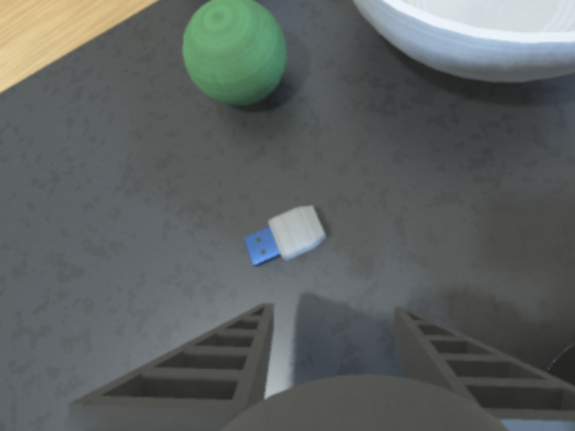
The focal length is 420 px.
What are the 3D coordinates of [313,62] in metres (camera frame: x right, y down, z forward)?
(0.012, -0.070, 0.190)

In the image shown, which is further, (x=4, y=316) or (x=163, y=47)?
(x=163, y=47)

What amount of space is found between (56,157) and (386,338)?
0.569ft

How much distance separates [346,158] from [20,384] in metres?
0.163

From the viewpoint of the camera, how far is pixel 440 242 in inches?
6.16

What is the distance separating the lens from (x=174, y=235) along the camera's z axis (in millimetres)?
181

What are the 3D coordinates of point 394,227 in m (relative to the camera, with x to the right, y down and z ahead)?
(0.042, 0.005, 0.162)

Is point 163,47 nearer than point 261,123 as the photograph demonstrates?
No

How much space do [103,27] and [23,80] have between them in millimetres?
50

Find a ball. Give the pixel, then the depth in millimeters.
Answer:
(235, 50), 154 millimeters

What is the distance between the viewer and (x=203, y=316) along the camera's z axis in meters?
0.168

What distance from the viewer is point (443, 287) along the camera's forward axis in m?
0.152

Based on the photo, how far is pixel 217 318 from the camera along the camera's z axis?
16.7cm

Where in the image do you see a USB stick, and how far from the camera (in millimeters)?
(286, 235), 161 millimeters

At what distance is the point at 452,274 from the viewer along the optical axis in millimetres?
152

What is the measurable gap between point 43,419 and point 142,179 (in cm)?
10.4

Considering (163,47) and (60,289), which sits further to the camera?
(163,47)

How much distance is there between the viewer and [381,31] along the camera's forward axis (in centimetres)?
14.3

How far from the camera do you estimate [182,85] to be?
0.662 feet
